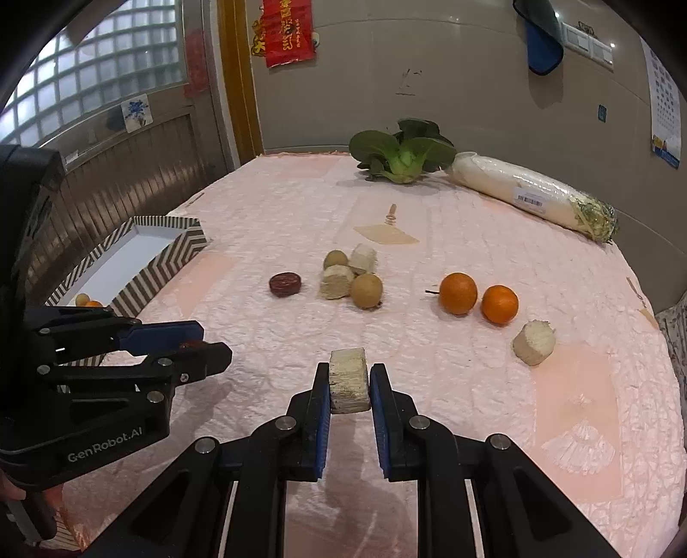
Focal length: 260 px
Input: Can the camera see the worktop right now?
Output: yes
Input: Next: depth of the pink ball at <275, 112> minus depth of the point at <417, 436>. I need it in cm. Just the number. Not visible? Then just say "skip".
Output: skip
